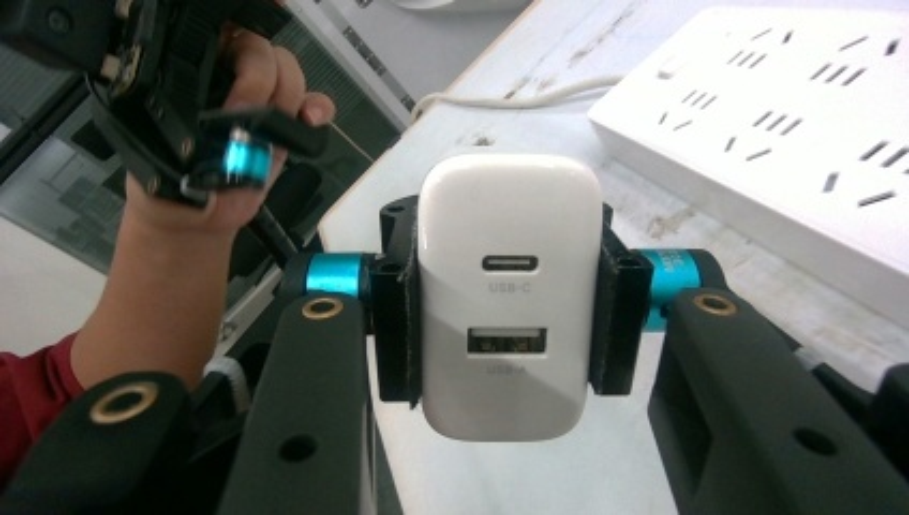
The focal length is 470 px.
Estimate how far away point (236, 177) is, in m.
0.158
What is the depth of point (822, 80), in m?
0.168
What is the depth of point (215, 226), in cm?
27.5
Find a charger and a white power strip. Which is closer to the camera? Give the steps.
Charger: at (509, 209), depth ≈ 8.7 cm
White power strip: at (755, 116), depth ≈ 17.8 cm
Depths: 8.7 < 17.8
Closer to the camera: charger
